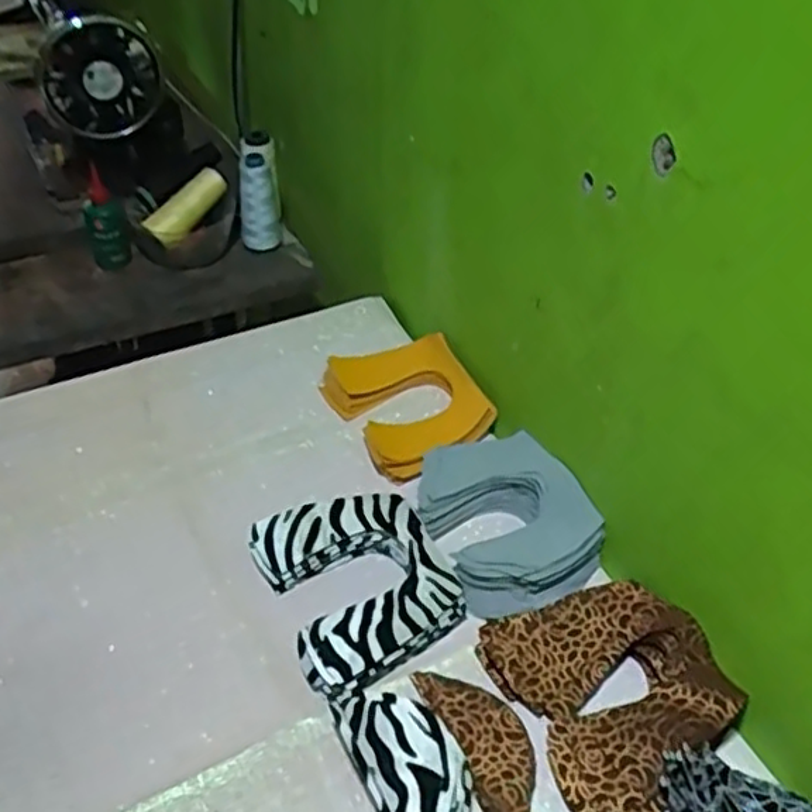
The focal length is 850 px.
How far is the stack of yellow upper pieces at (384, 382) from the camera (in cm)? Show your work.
Endpoints: (329, 356), (418, 476)
Physical size ≈ 14.2 cm
Size in the image = √((418 - 329)² + (476 - 356)²) = 149 px
Distance = focal length × physical size / size in the image = 850 × 14.2 / 149 = 81.0 cm
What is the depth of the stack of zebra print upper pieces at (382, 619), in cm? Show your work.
Endpoints: (290, 508), (370, 685)
Physical size ≈ 15.1 cm
Size in the image = √((370 - 290)² + (685 - 508)²) = 194 px
Distance = focal length × physical size / size in the image = 850 × 15.1 / 194 = 66.2 cm
